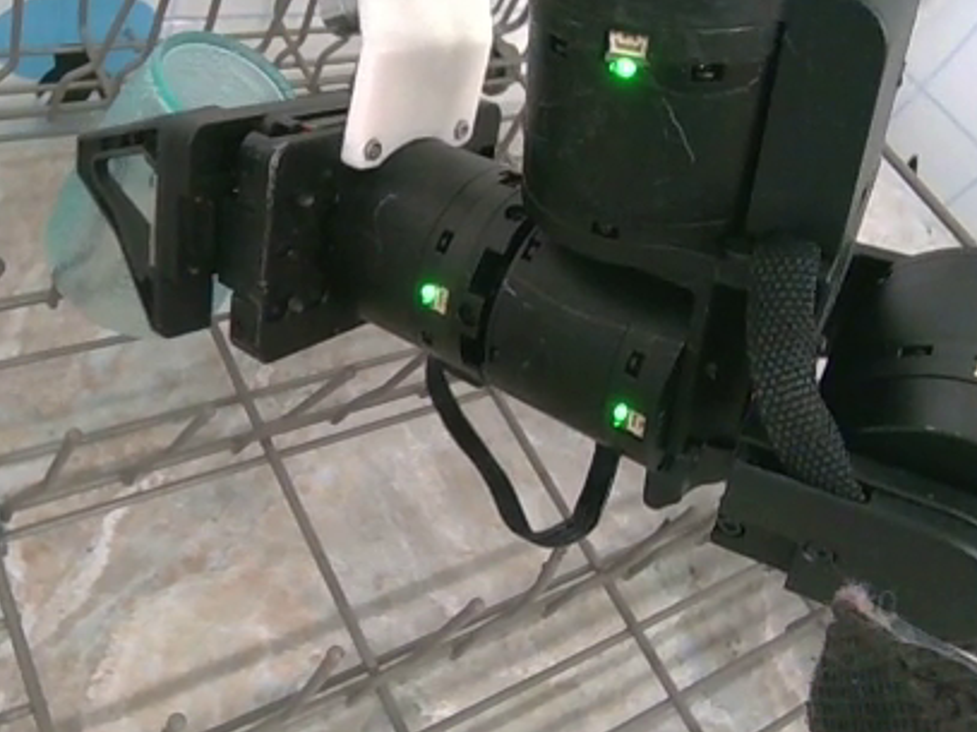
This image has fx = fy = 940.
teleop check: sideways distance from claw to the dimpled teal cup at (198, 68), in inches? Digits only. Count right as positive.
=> -2.2
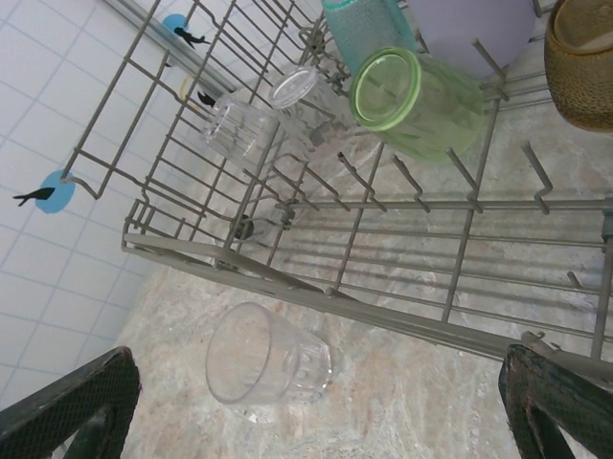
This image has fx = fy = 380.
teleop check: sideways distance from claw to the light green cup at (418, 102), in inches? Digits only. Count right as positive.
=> +2.8
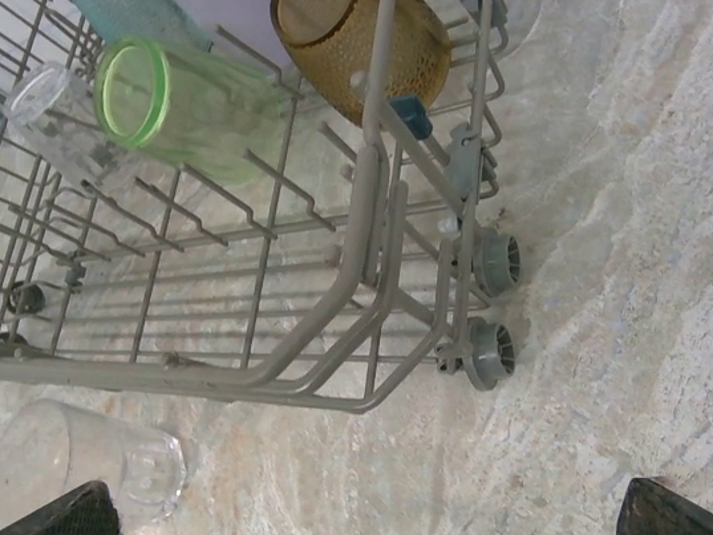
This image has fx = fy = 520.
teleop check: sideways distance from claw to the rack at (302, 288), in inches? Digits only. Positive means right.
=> -1.6
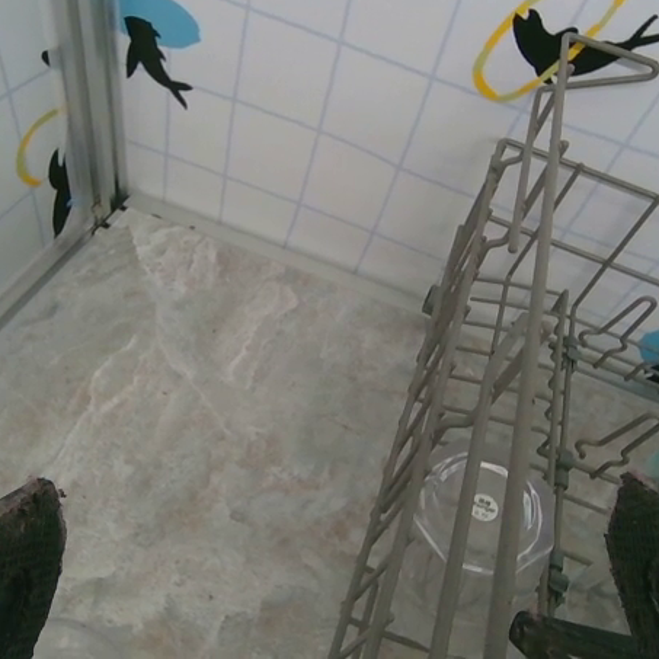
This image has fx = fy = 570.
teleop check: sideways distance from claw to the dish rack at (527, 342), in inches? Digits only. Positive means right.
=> +2.4
